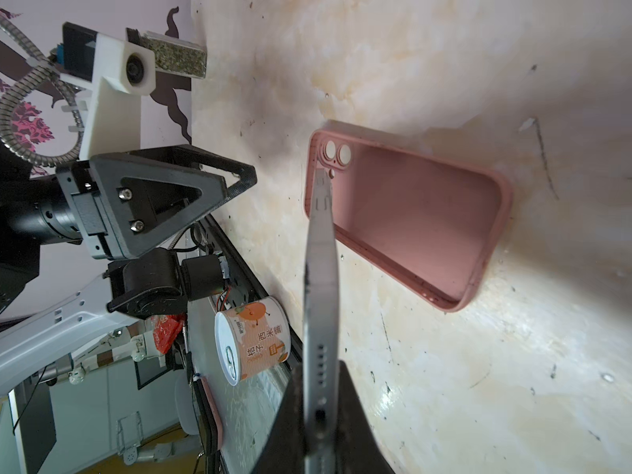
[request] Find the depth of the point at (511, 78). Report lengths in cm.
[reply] 11.5 cm
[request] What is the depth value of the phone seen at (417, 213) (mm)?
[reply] 160 mm
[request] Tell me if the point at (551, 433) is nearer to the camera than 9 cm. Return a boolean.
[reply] false
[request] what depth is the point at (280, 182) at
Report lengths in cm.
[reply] 28.7 cm
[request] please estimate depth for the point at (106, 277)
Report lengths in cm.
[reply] 36.4 cm
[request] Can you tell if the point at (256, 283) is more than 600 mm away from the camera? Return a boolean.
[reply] false
